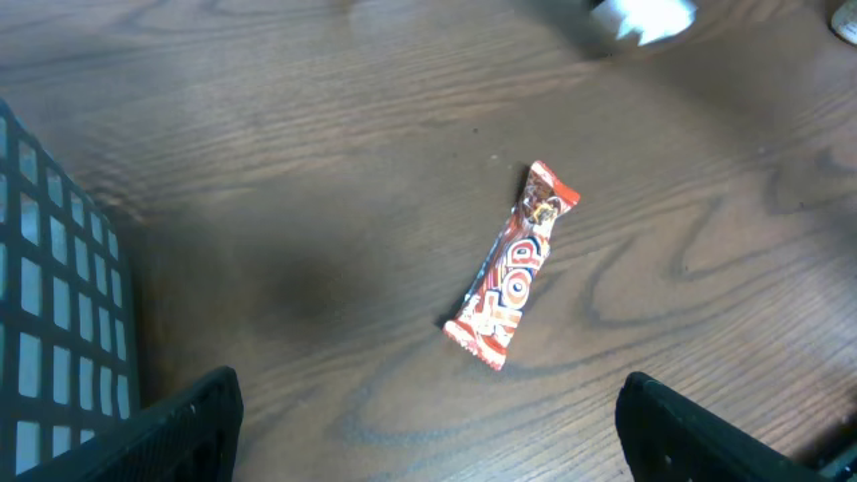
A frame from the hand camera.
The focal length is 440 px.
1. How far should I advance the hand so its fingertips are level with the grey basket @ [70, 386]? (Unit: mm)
Counting only the direction the gripper points, the grey basket @ [70, 386] is ahead of the jaw tips by 79 millimetres.
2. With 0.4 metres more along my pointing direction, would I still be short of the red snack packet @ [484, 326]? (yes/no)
no
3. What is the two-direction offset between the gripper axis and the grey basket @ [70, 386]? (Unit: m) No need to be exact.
The alignment correction needed for the grey basket @ [70, 386] in the tool frame is 0.17 metres left and 0.08 metres down.
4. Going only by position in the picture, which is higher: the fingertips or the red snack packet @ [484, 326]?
The red snack packet @ [484, 326] is higher in the picture.
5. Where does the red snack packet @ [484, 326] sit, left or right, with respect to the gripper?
To bring the tool in line with the red snack packet @ [484, 326], nudge it right.
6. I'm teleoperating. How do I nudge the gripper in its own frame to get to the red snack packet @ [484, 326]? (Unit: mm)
Measured from the fingertips in the gripper frame, the red snack packet @ [484, 326] lies 41 millimetres right, 137 millimetres down and 206 millimetres forward.
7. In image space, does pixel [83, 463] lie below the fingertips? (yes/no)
Yes.
